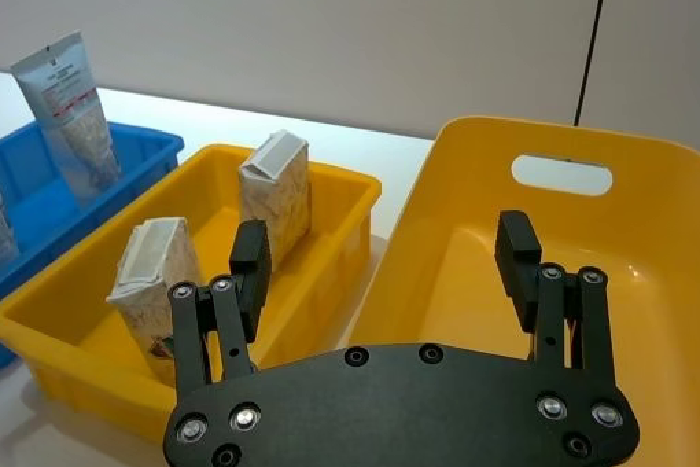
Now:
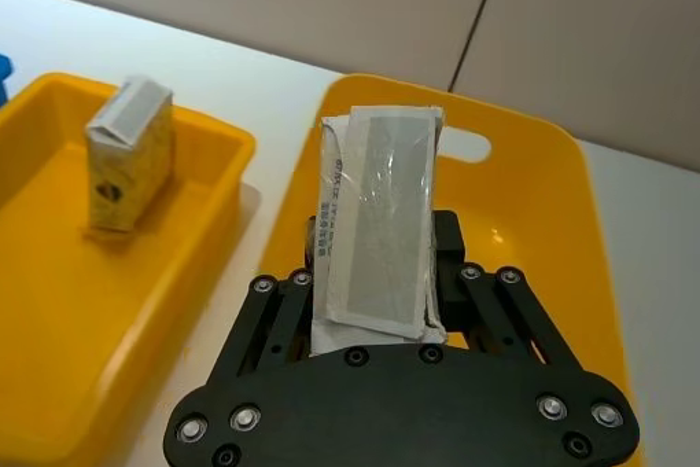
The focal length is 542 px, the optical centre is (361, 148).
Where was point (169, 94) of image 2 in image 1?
[305, 143]
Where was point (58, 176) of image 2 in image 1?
[215, 232]
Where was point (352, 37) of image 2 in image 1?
[466, 109]
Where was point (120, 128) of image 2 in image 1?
[265, 166]
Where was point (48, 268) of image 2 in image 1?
hidden
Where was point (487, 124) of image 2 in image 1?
[604, 152]
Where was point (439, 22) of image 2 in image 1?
[548, 82]
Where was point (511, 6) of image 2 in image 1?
[616, 55]
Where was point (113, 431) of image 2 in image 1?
hidden
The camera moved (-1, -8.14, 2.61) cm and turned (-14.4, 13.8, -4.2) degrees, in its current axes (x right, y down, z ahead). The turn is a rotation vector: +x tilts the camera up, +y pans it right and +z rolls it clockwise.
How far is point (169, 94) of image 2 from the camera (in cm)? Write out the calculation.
In image 1: (305, 143)
Lens distortion: small
Without the rotation = (305, 143) rotated by (14.4, -13.8, 4.2) degrees = (167, -11)
Shift in y = -11 - 94 = -105 px
Pixels from centre = -11 - 148 = -159 px
Depth = (focal length * move down - pixels from centre * move ahead) / shift = (542 * (-8.14) - (-159) * 2.61) / (-105) = (-4411.88 - (-414.99)) / (-105) = -3996.89 / (-105) = 38.1 cm
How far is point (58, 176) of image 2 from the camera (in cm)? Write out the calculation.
In image 1: (215, 232)
Lens distortion: small
Without the rotation = (215, 232) rotated by (14.4, -13.8, 4.2) degrees = (61, 79)
Shift in y = 79 - 176 = -97 px
Pixels from centre = 79 - 148 = -69 px
Depth = (focal length * move down - pixels from centre * move ahead) / shift = (542 * (-8.14) - (-69) * 2.61) / (-97) = (-4411.88 - (-180.09)) / (-97) = -4231.79 / (-97) = 43.6 cm
